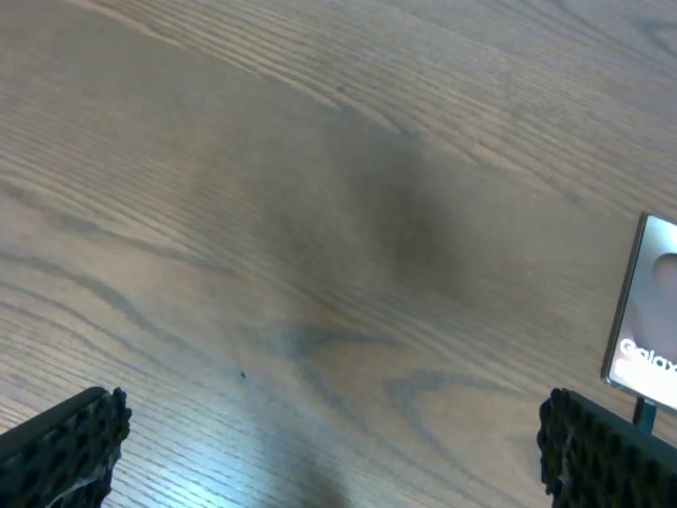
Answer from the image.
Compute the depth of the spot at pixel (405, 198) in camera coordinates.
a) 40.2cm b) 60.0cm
a
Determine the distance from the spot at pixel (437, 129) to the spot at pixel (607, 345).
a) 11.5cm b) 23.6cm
b
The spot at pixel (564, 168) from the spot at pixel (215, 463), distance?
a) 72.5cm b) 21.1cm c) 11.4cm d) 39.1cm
d
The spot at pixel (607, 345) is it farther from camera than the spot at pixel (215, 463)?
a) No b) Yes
b
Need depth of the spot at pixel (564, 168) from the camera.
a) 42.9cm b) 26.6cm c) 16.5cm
a
